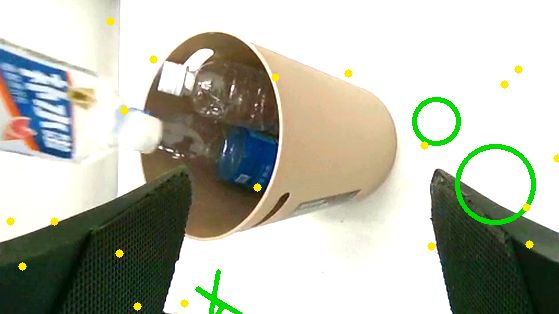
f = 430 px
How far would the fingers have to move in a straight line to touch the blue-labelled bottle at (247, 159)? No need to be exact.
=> 13 inches.
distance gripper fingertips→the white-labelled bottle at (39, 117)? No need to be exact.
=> 8 inches.
